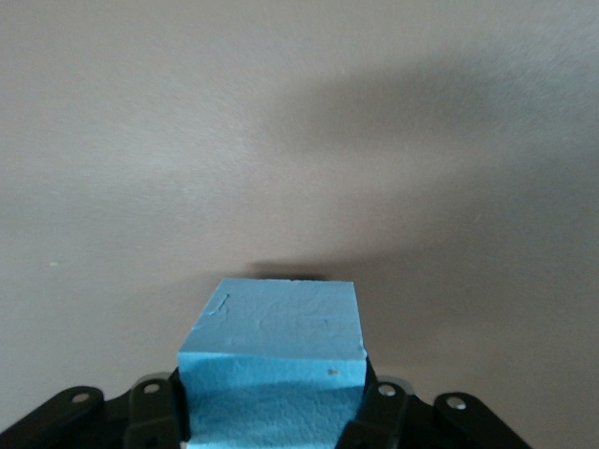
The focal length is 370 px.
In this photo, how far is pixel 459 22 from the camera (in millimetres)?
151

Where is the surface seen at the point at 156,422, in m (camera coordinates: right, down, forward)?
(-0.035, 0.049, 0.090)

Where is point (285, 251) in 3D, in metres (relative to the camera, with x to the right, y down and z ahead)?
(-0.007, 0.013, 0.180)

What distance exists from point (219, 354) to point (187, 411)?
24mm

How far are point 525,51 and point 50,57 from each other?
208mm

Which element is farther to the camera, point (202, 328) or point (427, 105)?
point (427, 105)

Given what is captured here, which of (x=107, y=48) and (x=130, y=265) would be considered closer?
(x=107, y=48)

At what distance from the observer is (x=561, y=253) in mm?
168

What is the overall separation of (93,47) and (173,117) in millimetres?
46

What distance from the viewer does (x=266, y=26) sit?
158 millimetres

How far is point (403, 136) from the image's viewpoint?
16.3 centimetres

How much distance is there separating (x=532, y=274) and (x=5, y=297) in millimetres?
272

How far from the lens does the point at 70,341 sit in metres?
0.20

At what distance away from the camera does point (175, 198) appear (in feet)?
0.59

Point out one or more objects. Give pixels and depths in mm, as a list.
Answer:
- blue block [275,352]: 119 mm

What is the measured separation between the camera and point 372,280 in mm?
180

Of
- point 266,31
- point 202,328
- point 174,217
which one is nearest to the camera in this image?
point 202,328

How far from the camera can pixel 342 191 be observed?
0.562 ft
